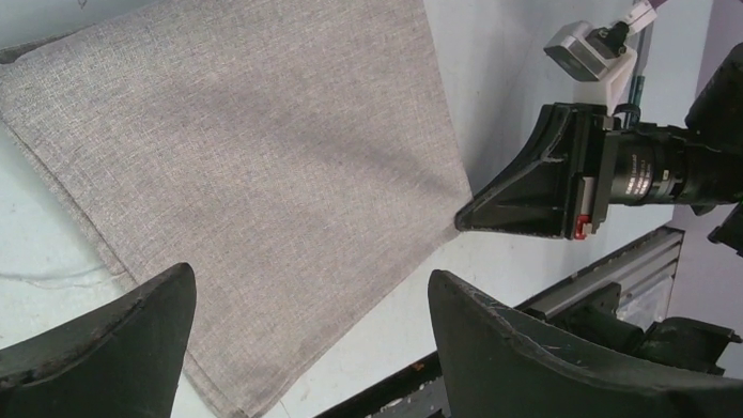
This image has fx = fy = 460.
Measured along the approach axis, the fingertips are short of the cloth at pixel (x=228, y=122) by 12.9 centimetres.
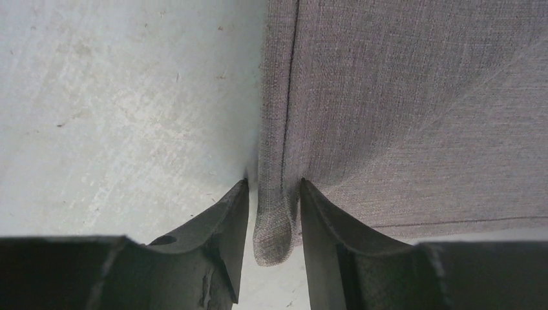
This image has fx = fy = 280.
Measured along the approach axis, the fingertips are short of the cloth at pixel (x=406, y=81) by 3.0 centimetres.
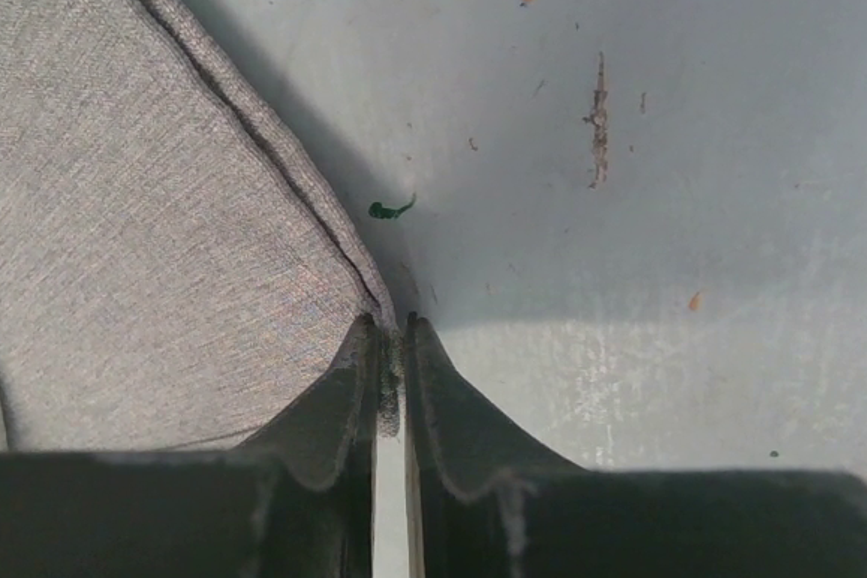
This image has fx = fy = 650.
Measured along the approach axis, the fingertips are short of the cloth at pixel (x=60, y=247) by 4.2 centimetres.
